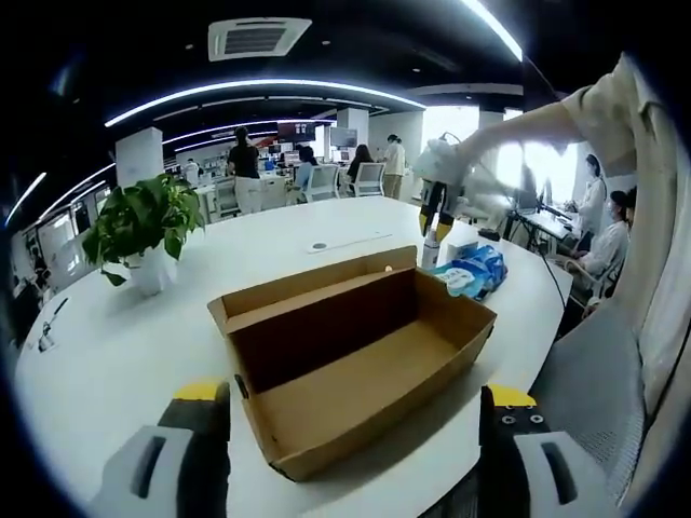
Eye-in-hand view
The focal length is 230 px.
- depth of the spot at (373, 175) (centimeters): 303.3
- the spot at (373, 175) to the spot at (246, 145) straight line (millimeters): 1795
